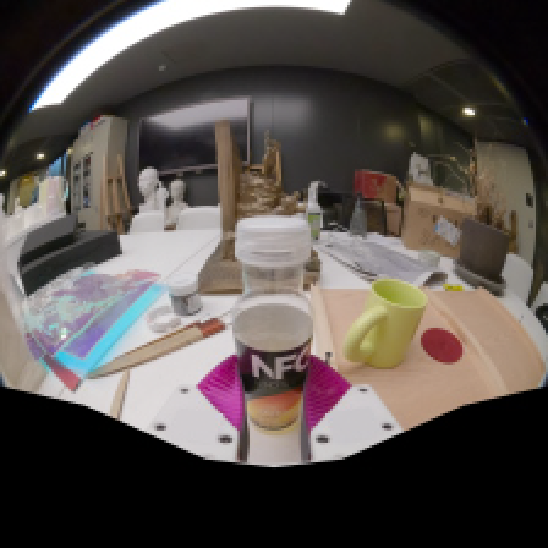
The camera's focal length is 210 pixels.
Q1. So how far away from us is the glossy yellow-green ceramic mug located at column 387, row 321 in this picture, in centimeters? No need to be exact. Answer in JSON.
A1. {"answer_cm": 21}

Q2. Does the white screw lid located at column 272, row 255 or the smooth white table located at column 194, row 363 sit farther from the camera? Answer in JSON.
A2. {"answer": "smooth white table"}

Q3. What's the range from the camera to the flat dark red disc located at column 444, row 346, in centimeters? No need to be exact. Answer in JSON.
A3. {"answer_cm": 24}

